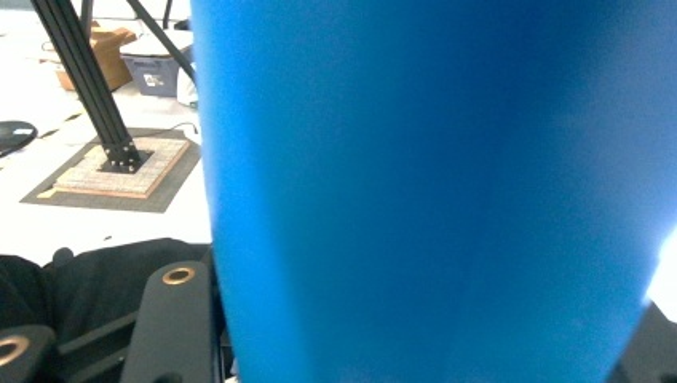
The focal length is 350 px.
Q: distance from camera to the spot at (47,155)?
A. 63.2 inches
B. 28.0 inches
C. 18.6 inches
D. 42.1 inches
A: A
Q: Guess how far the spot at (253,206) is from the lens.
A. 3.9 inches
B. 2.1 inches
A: B
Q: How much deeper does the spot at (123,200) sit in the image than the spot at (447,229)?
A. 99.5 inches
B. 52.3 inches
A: B
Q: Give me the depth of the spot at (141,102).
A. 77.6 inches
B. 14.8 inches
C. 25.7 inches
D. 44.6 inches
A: A
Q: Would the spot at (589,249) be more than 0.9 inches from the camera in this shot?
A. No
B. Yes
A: B
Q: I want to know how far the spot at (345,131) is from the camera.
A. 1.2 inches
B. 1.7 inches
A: B
